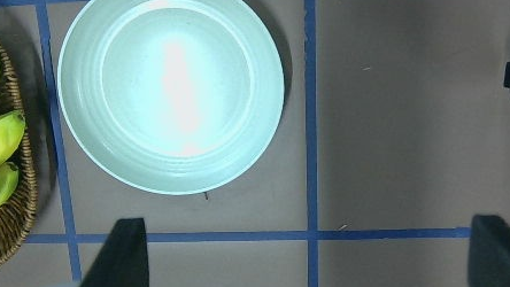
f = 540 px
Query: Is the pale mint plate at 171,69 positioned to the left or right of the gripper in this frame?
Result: Pretty sure it's left.
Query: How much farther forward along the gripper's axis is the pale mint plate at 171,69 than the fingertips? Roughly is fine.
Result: Roughly 13 inches.
